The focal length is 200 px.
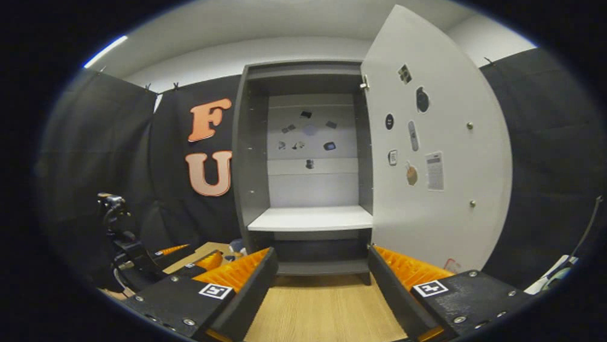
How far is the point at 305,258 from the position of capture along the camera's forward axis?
26.58 inches

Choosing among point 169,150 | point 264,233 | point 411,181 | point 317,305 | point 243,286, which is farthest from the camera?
point 169,150

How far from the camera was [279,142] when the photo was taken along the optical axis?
85.7cm

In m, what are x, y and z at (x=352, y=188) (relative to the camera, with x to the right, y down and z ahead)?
(0.223, 0.091, 0.849)

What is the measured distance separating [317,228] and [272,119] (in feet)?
1.954

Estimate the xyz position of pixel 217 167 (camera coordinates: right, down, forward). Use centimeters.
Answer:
(-51.7, -2.6, 107.6)

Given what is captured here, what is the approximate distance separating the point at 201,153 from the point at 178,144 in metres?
0.203

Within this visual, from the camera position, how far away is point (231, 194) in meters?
1.074

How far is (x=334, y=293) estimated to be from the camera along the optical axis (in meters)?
0.500

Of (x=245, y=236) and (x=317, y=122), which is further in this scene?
(x=317, y=122)

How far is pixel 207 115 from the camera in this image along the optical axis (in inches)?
42.97

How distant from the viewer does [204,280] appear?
0.266 ft

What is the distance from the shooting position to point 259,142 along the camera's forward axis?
2.439 feet

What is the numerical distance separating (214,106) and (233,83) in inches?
8.35

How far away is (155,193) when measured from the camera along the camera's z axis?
105.5cm

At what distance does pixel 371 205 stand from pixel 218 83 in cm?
126.6

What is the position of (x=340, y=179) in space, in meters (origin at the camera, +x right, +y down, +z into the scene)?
(0.166, 0.041, 0.849)

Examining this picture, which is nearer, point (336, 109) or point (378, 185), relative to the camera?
point (378, 185)

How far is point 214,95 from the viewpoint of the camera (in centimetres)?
110.4

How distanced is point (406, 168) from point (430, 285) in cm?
31.0

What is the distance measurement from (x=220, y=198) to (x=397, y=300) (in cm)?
115.5

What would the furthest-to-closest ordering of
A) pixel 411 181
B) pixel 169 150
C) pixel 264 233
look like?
pixel 169 150
pixel 264 233
pixel 411 181

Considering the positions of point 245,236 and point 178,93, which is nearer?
point 245,236
